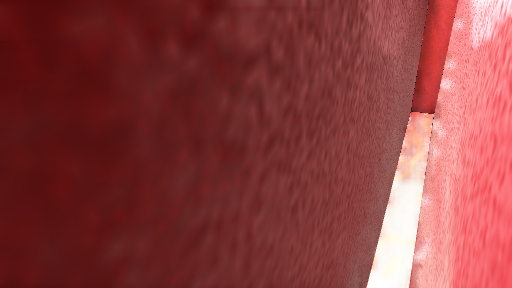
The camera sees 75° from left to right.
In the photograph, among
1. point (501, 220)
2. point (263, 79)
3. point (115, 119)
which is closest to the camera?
point (115, 119)

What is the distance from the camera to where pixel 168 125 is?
0.101 metres

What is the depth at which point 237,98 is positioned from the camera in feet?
0.444

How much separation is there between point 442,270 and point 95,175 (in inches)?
17.23

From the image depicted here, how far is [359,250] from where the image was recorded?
670 mm

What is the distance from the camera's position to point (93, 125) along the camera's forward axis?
78mm

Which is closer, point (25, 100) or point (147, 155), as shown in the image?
point (25, 100)

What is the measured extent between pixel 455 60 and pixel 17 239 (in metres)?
1.046

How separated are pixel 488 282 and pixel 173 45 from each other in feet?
0.735

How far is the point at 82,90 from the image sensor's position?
0.074 meters

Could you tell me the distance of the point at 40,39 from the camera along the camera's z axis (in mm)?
64

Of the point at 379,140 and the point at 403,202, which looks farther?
the point at 403,202

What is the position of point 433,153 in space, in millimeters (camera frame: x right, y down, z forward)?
(598, 32, 1120)

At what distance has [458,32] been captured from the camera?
1.005 meters

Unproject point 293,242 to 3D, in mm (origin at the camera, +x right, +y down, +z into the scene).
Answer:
(27, 72, 242)

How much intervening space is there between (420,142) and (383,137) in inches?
41.70

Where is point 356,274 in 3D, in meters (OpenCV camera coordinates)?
(0.211, 0.274, 0.699)

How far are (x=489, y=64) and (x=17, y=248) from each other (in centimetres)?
41.4

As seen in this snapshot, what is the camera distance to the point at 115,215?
0.089 metres

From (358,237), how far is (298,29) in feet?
1.706

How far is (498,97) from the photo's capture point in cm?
27.1

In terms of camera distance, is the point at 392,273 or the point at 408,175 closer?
the point at 392,273

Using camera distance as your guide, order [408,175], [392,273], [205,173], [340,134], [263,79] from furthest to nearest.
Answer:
1. [408,175]
2. [392,273]
3. [340,134]
4. [263,79]
5. [205,173]
